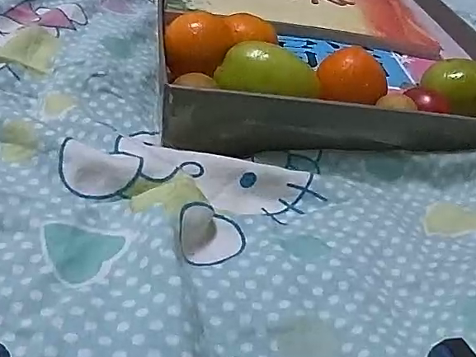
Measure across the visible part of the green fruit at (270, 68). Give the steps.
Physical size ≈ 4.4 cm
Opposite edges: (222, 62), (315, 74)
Size in pixels = sqrt((315 - 222)^2 + (74 - 62)^2) = 94 px
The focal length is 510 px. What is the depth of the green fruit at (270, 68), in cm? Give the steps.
Distance = focal length * physical size / size in pixels = 510 * 4.4 / 94 = 23.9 cm
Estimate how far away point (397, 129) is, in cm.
22.9
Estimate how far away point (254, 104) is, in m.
0.215
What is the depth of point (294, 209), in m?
0.208
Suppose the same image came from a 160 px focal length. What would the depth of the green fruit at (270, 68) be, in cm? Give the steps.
Distance = focal length * physical size / size in pixels = 160 * 4.4 / 94 = 7.5 cm
